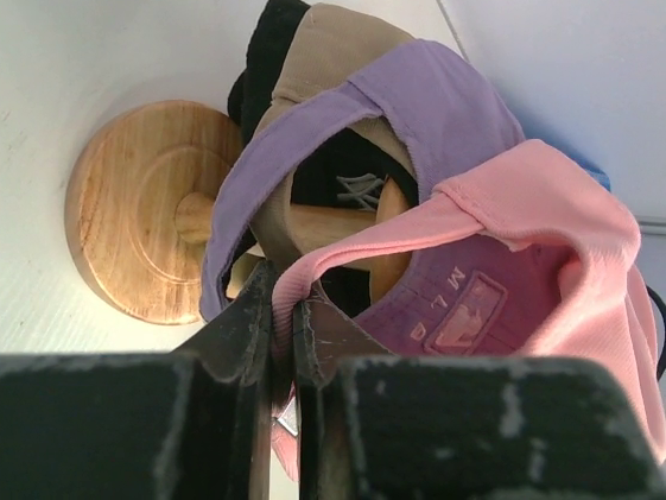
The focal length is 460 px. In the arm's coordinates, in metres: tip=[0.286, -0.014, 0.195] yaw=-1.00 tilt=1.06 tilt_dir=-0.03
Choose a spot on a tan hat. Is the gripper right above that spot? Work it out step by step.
Tan hat: pixel (321, 43)
Spot straight below the gripper: (76, 234)
Offset right in the image ≈ 0.042 m
Offset up in the image ≈ 0.085 m
Image right, in the arm's axes = (cos(yaw), sin(yaw)) = (cos(-1.00), sin(-1.00)) = (0.540, -0.841)
Image up, in the arm's axes = (-sin(yaw), cos(yaw)) = (0.841, 0.540)
Move = offset right · image right + offset up · image up = 0.042 · (0.540, -0.841) + 0.085 · (0.841, 0.540) = (0.094, 0.011) m
Target = tip + move = (0.286, -0.014) + (0.094, 0.011) = (0.380, -0.003) m
Distance to move = √(0.094² + 0.011²) = 0.095 m
Lined up (within 0.02 m)? 0.095 ≥ 0.02, so no
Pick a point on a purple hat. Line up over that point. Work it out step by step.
Purple hat: pixel (429, 95)
Spot straight below the gripper: (76, 234)
Offset right in the image ≈ 0.066 m
Offset up in the image ≈ 0.062 m
Image right, in the arm's axes = (cos(yaw), sin(yaw)) = (cos(-1.00), sin(-1.00)) = (0.540, -0.841)
Image up, in the arm's axes = (-sin(yaw), cos(yaw)) = (0.841, 0.540)
Move = offset right · image right + offset up · image up = 0.066 · (0.540, -0.841) + 0.062 · (0.841, 0.540) = (0.088, -0.022) m
Target = tip + move = (0.286, -0.014) + (0.088, -0.022) = (0.374, -0.036) m
Distance to move = √(0.088² + (-0.022)²) = 0.091 m
Lined up already (within 0.02 m)? 0.091 ≥ 0.02, so no
